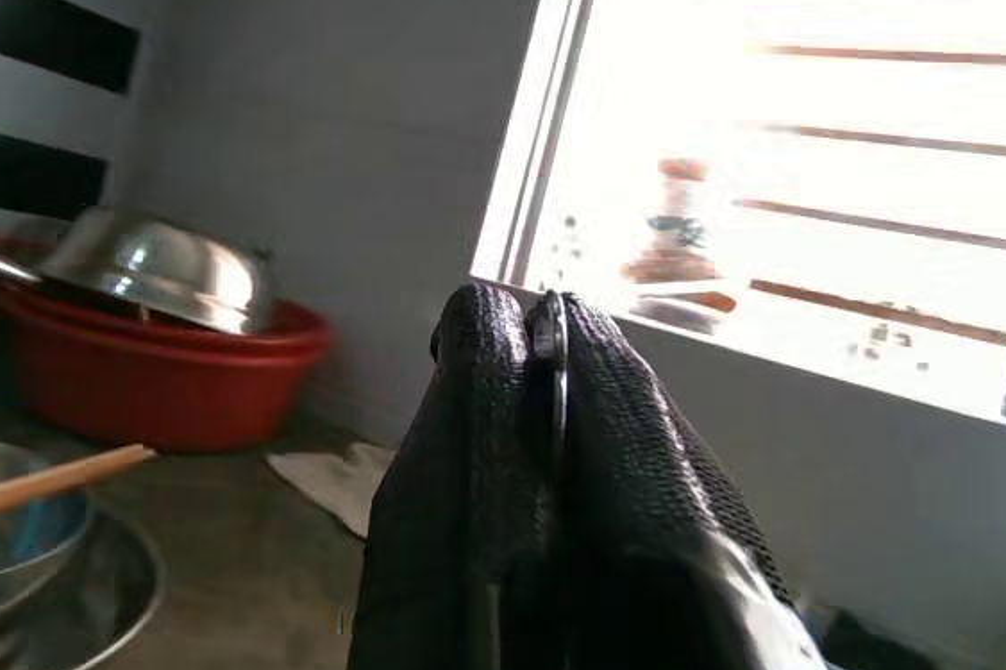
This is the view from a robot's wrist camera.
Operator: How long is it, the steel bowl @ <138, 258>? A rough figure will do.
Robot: 18 centimetres
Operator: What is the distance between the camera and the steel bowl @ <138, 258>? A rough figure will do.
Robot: 59 centimetres
